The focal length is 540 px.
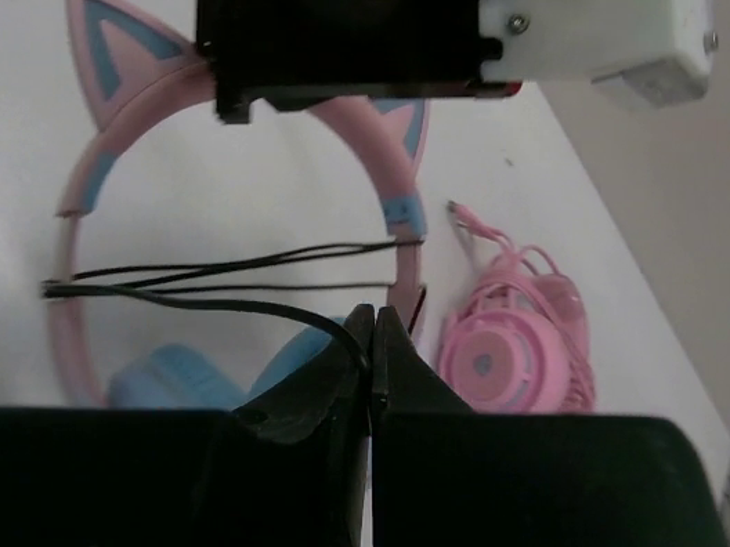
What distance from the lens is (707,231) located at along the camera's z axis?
63.3 cm

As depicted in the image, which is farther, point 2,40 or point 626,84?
point 2,40

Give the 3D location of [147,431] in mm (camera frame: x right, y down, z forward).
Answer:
(-13, 10, 34)

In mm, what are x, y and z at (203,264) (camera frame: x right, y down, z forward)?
(-109, -6, 377)

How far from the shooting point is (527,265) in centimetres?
54.8

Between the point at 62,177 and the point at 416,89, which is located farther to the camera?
the point at 62,177

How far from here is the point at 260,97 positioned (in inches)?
6.19

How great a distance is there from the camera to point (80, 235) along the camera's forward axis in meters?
0.340

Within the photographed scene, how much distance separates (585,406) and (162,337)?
377 millimetres

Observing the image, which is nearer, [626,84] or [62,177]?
[626,84]

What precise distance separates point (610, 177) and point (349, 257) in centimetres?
42.3

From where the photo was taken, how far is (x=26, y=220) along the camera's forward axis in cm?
32.5

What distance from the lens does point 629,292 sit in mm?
687

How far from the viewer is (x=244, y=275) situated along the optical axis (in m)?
0.393

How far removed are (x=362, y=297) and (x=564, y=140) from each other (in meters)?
0.407

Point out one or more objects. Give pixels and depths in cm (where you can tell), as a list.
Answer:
- blue cups [177,376]: 22.2 cm
- black cable [219,304]

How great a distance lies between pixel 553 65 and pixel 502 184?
0.466 metres

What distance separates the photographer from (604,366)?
2.016ft
